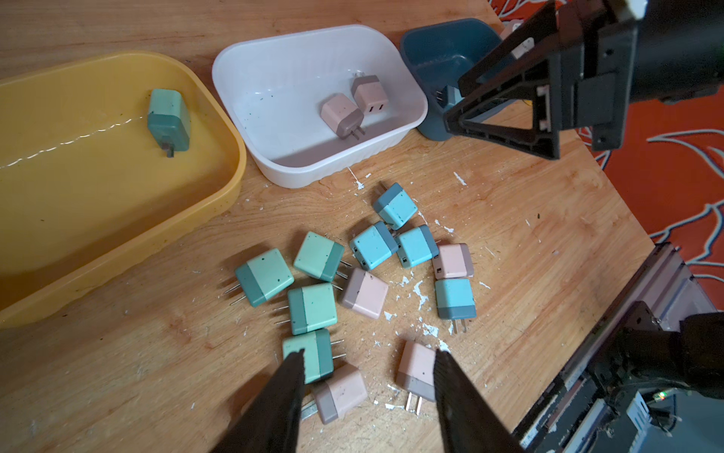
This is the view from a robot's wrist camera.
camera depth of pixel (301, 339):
246 millimeters.
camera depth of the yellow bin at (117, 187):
256 millimeters.
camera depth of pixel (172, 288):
247 millimeters.
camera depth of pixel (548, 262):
417 millimeters.
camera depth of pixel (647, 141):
542 millimeters.
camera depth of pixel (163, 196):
268 millimeters.
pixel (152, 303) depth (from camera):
239 millimeters.
